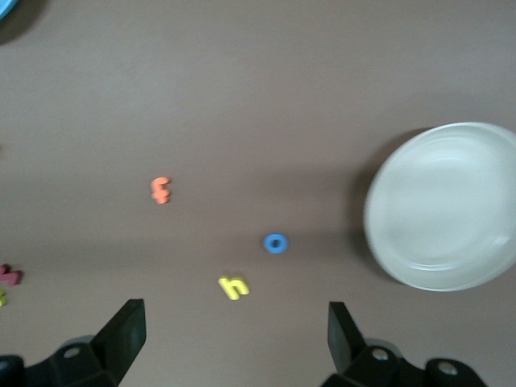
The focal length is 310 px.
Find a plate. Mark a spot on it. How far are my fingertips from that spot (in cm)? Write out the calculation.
Where the fingertips would meet: pixel (239, 308), depth ~ 16.4 cm
Plate: pixel (439, 211), depth ~ 36.9 cm
Forward = object depth - fingertip depth = 36.9 - 16.4 = 20.5 cm
Right of the fingertips ~ 22.5 cm
Down from the fingertips ~ -4.0 cm
Straight-line distance = sqrt(forward**2 + right**2 + down**2) = sqrt(20.5**2 + 22.5**2 + (-4.0)**2) = 30.7 cm
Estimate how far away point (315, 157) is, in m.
0.358
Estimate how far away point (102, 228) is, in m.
0.376
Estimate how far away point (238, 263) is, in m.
0.388
